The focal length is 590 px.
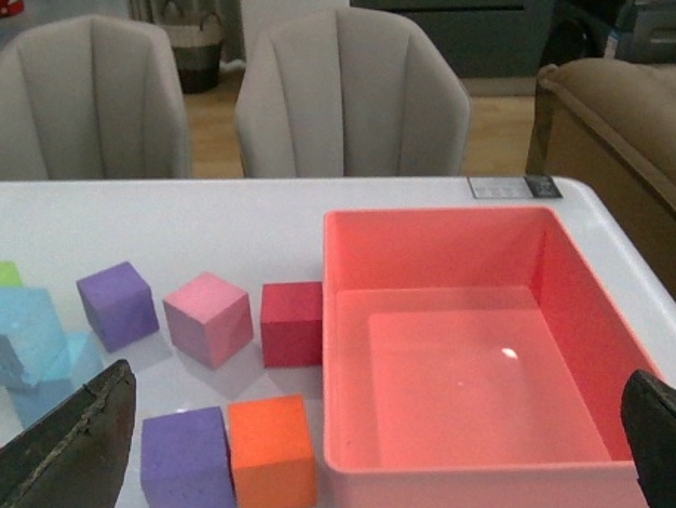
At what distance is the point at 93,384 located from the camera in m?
0.090

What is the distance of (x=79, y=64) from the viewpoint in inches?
45.13

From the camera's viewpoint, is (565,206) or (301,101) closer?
(565,206)

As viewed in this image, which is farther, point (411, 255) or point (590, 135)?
point (590, 135)

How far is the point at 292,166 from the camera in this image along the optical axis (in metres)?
1.177

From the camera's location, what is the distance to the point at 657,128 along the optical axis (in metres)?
1.237

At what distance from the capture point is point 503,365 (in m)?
0.583

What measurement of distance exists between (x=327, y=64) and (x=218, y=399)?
76.7 cm

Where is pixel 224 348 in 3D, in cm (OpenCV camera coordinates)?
(-11.3, 9.4, 58.4)

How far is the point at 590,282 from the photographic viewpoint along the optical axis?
530mm

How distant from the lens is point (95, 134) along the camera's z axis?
1.210m

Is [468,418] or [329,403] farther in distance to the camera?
[468,418]

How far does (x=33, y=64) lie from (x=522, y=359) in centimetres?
107.5

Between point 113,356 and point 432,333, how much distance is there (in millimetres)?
333

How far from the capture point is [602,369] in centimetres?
50.6

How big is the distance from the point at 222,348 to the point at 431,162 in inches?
28.36

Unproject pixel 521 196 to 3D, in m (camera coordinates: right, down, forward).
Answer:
(0.275, -0.087, 0.886)

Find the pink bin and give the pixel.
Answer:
(343, 335)
